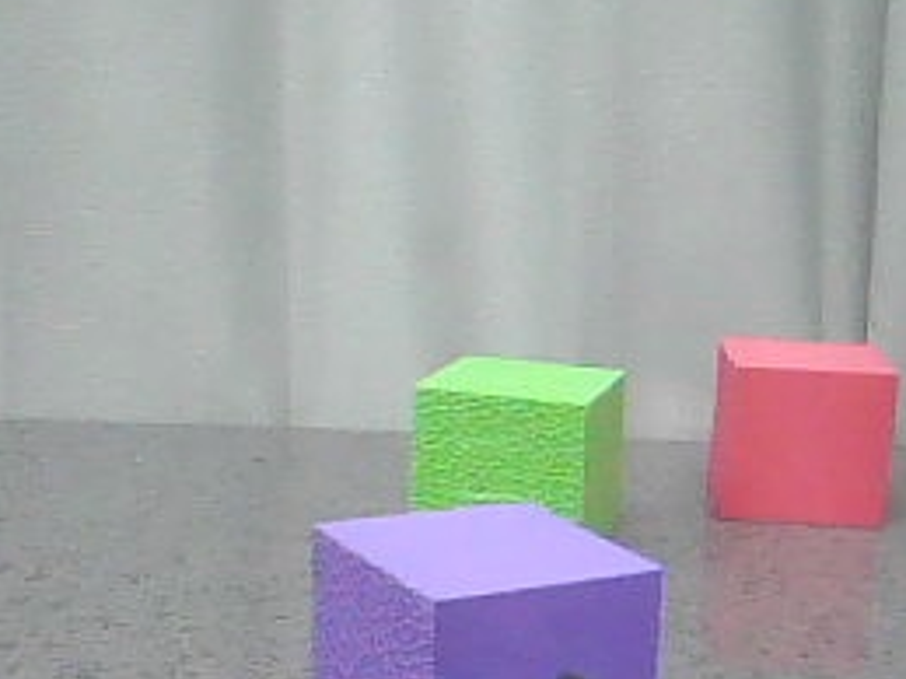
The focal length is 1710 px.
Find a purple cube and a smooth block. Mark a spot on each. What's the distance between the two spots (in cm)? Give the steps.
Purple cube: pixel (463, 610), depth ≈ 35.9 cm
Smooth block: pixel (802, 411), depth ≈ 63.4 cm
Gap across the image ≈ 13.1 cm
Depth gap = 63.4 - 35.9 = 27.5 cm
Distance = √(gap across the image² + depth gap²) = √(13.1² + 27.5²) = 30.5 cm
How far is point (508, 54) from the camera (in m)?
0.72
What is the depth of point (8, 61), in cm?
70.8
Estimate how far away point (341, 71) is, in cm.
72.5
